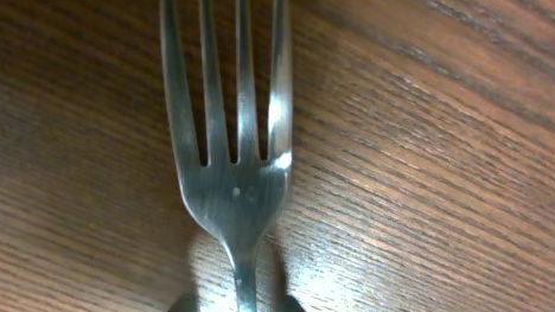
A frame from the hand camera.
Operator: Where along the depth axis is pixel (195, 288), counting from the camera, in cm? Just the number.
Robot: 9.3
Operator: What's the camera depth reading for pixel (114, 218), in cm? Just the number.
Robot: 8.5
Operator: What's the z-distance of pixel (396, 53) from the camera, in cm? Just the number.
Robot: 8.6
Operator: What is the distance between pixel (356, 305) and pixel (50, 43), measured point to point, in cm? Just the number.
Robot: 9.5
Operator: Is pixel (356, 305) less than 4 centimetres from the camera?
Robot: nope
